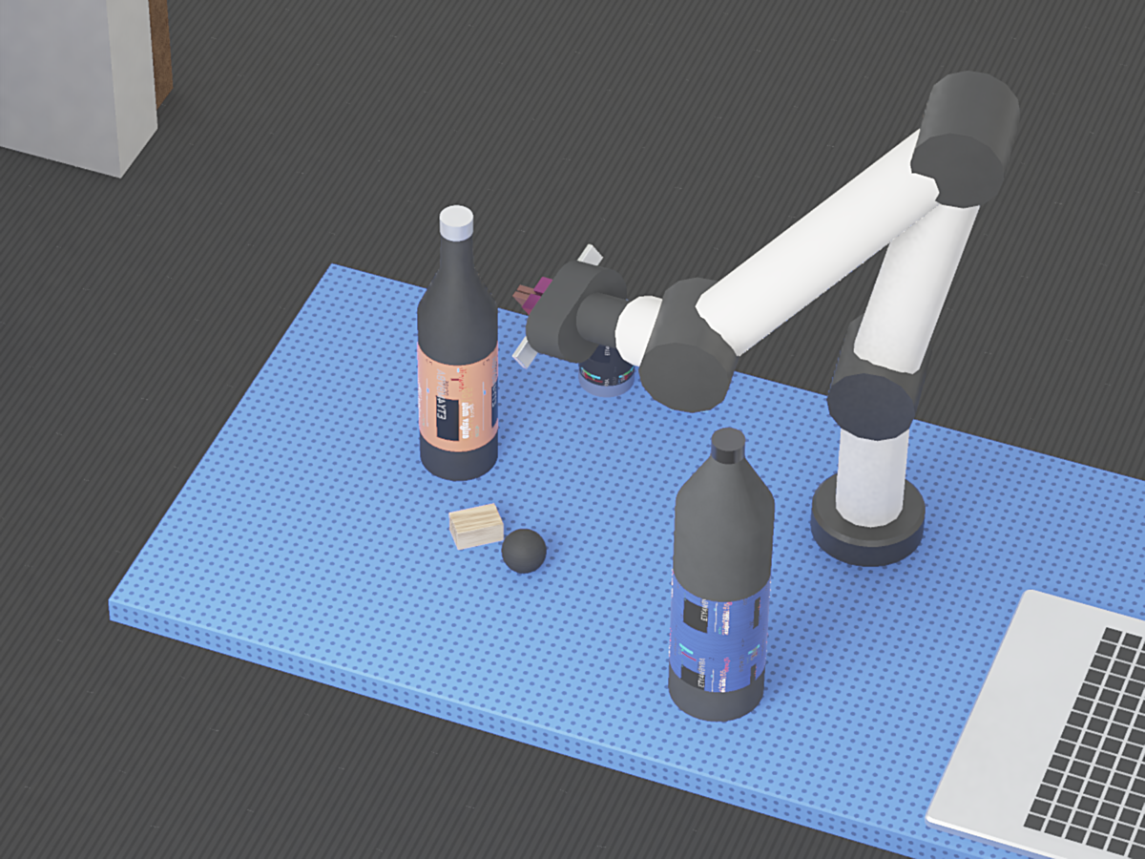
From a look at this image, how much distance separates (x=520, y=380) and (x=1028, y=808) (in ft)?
2.388

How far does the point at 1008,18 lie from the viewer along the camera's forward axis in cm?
598.7

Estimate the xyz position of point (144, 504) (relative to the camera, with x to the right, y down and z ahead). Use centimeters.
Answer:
(-54.2, 9.5, 523.2)

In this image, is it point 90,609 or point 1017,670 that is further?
point 90,609

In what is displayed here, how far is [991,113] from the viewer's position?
3.552m

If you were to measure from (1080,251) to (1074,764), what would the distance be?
201.0cm

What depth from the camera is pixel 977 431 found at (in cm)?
534.7

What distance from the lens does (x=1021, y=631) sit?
381.2 cm

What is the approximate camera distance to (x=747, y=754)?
3.713 meters

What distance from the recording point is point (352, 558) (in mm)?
3889

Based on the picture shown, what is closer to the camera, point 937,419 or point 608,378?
point 608,378

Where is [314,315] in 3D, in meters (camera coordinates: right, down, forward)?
(-0.259, -0.114, 4.139)

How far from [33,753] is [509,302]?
0.991 metres

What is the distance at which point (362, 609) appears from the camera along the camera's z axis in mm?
3840

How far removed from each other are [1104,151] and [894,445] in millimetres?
2046

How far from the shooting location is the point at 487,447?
3.952 m

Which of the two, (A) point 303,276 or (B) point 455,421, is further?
(A) point 303,276
